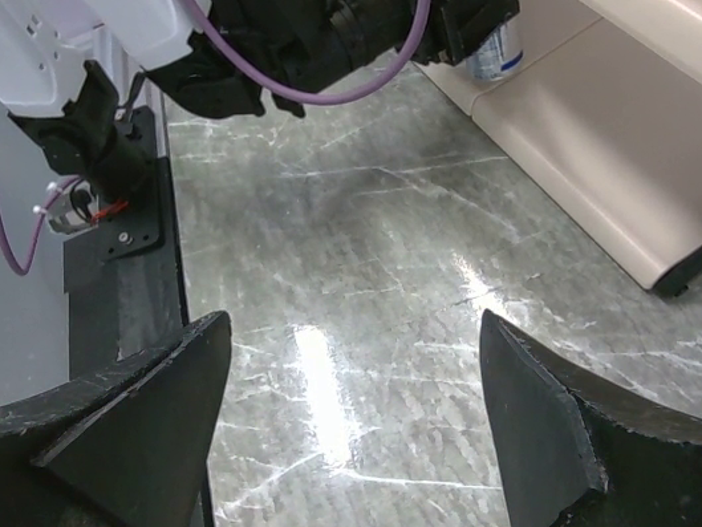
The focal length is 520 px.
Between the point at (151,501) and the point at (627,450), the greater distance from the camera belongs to the point at (151,501).
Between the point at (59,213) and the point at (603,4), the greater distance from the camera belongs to the point at (59,213).
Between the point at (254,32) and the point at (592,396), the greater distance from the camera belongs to the point at (254,32).
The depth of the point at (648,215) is 402 mm.
